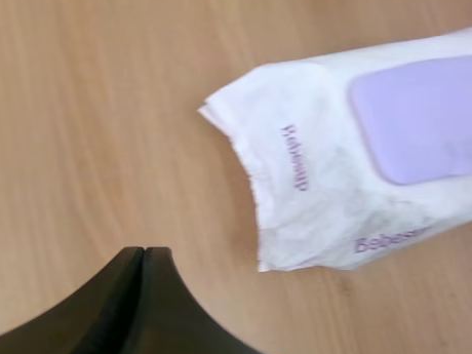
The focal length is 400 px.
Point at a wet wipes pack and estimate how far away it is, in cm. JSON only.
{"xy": [311, 184], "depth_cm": 23.0}
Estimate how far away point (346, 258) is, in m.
0.226
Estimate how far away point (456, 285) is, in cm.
28.1
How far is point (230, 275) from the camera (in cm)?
25.8
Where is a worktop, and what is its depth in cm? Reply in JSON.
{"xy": [4, 90], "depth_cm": 26.4}
